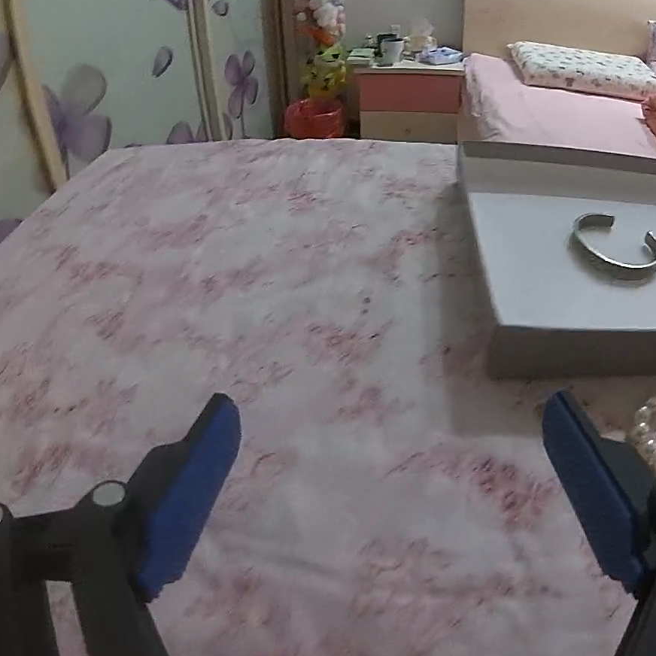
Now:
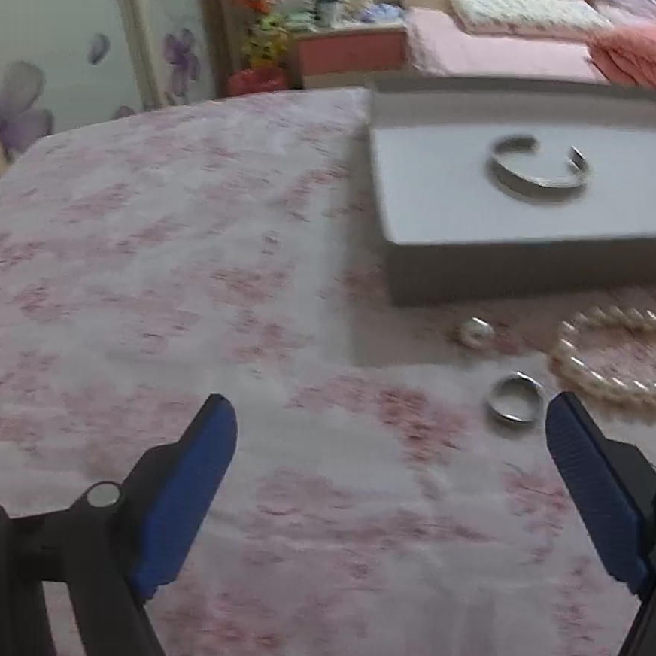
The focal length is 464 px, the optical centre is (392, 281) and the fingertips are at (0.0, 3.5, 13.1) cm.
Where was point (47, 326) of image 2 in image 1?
[126, 356]
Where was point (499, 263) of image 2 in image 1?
[593, 348]
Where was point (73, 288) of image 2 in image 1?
[153, 320]
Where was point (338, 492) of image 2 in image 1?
[438, 552]
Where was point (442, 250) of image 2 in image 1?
[542, 331]
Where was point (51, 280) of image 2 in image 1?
[129, 308]
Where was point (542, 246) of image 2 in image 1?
[625, 333]
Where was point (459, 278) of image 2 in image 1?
[550, 357]
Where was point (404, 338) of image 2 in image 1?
[498, 410]
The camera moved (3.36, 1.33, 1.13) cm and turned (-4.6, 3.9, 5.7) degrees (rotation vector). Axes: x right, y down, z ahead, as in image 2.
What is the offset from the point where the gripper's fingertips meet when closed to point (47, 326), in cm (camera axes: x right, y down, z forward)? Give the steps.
In image 1: (126, 356)
Lens distortion: too large to triangulate
Depth by eye ≈ 19.9 cm
Right of the camera ≈ -18.7 cm
Down from the camera ≈ 2.4 cm
From the fingertips = (right, down, depth) − fingertips = (-18.7, 2.4, 19.9) − (0.0, 3.5, 13.1) = (-18.7, -1.1, 6.8) cm
Between the fingers? no
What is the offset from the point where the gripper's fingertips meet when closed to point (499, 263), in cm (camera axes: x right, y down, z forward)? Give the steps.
In image 1: (593, 348)
Lens distortion: too large to triangulate
Depth by eye ≈ 19.1 cm
Right of the camera = (x − centre x) × depth ÷ focal length = (499 − 392) × 19.1 ÷ 464 = 4.4 cm
Down from the camera = (y − centre y) × depth ÷ focal length = (263 − 281) × 19.1 ÷ 464 = -0.7 cm
From the fingertips = (right, down, depth) − fingertips = (4.4, -0.7, 19.1) − (0.0, 3.5, 13.1) = (4.4, -4.2, 6.0) cm
Between the fingers? no
